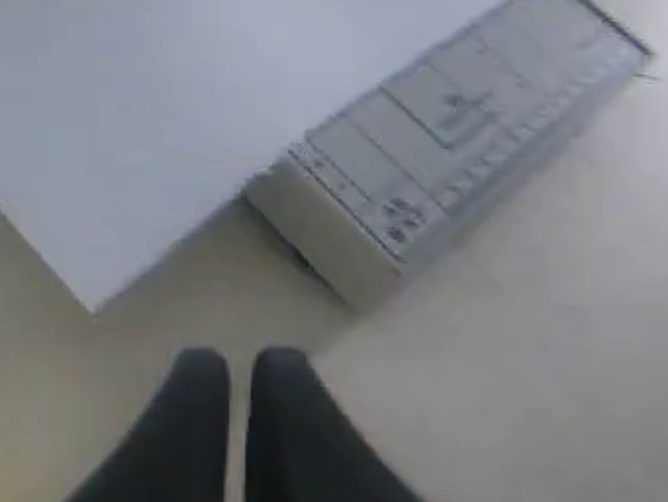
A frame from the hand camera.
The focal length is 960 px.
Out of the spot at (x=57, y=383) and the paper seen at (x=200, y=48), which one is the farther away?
The paper seen at (x=200, y=48).

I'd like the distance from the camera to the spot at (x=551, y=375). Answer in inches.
~13.6 inches.

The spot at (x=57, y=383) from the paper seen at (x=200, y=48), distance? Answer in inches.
~4.8 inches.

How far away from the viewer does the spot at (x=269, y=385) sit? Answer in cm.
~10.5 centimeters.

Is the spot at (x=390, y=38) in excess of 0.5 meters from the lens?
No.

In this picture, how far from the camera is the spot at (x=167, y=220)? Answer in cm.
~28.8 centimeters.

